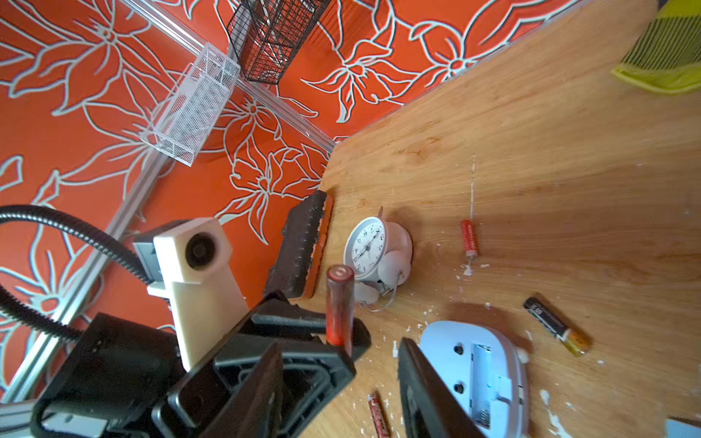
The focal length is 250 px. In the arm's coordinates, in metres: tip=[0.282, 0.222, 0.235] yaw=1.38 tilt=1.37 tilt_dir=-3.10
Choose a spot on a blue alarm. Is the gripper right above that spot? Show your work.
Blue alarm: at (474, 364)
Going straight down, the gripper lands at: (556, 423)
Error right in the picture ≈ -0.033 m
Error up in the picture ≈ 0.039 m
Picture right, in the arm's axes = (cos(yaw), sin(yaw)) = (cos(1.38), sin(1.38)) = (0.190, 0.982)
Picture up, in the arm's axes = (-sin(yaw), cos(yaw)) = (-0.982, 0.190)
Move = error right * picture right + error up * picture up = -0.033 * (0.190, 0.982) + 0.039 * (-0.982, 0.190) = (-0.045, -0.025) m
New position = tip + move = (0.282, 0.222) + (-0.045, -0.025) = (0.237, 0.197) m
Length of the move = sqrt((-0.045)^2 + (-0.025)^2) = 0.051 m
Lined up (within 0.02 m)? 0.051 >= 0.02, so no
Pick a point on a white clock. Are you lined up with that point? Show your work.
White clock: at (368, 243)
Going straight down, the gripper lands at: (556, 423)
Error right in the picture ≈ -0.133 m
Error up in the picture ≈ 0.226 m
Picture right, in the arm's axes = (cos(yaw), sin(yaw)) = (cos(1.38), sin(1.38)) = (0.190, 0.982)
Picture up, in the arm's axes = (-sin(yaw), cos(yaw)) = (-0.982, 0.190)
Move = error right * picture right + error up * picture up = -0.133 * (0.190, 0.982) + 0.226 * (-0.982, 0.190) = (-0.247, -0.088) m
New position = tip + move = (0.282, 0.222) + (-0.247, -0.088) = (0.035, 0.134) m
Length of the move = sqrt((-0.247)^2 + (-0.088)^2) = 0.262 m
Lined up (within 0.02 m)? 0.262 >= 0.02, so no
